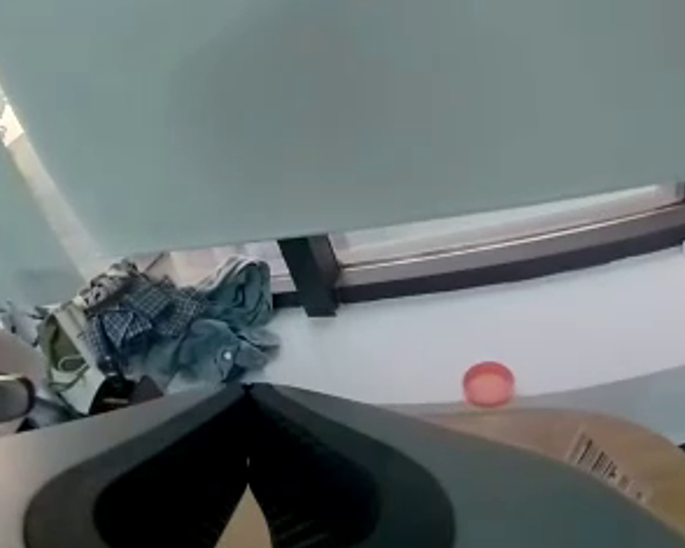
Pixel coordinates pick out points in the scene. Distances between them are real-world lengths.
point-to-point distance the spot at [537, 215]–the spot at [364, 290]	479 millimetres
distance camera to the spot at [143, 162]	723 millimetres
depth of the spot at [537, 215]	885 millimetres
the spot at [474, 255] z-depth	848 millimetres
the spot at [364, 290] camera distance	889 millimetres
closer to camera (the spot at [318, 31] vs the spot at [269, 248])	The spot at [318, 31]
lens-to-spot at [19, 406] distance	147 millimetres
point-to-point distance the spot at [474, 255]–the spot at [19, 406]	863 millimetres
